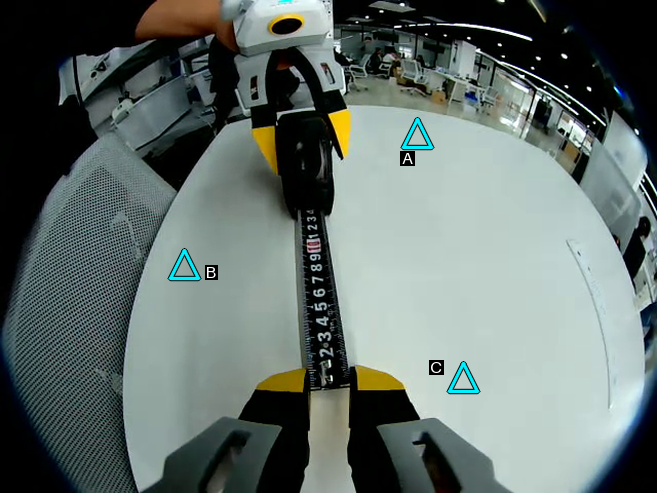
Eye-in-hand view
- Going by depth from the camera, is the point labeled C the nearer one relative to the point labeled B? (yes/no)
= Yes.
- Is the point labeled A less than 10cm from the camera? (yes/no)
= No.
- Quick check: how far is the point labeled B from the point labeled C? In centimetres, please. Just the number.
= 24.9
